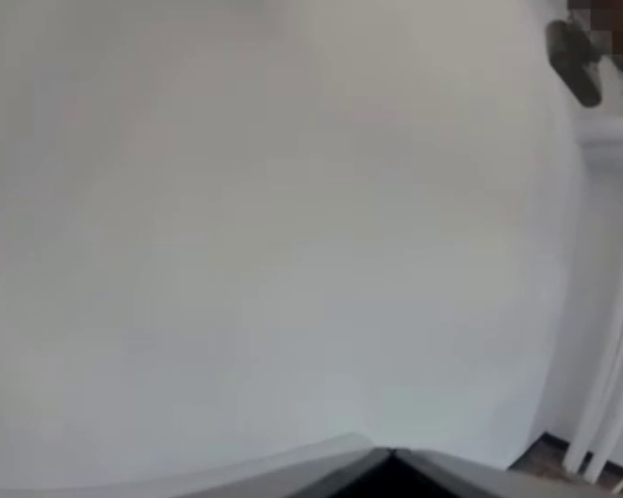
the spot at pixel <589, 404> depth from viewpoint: 78.3 cm.
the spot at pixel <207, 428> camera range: 37.2 cm.
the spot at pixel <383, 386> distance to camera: 51.5 cm.
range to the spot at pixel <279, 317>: 42.3 cm.
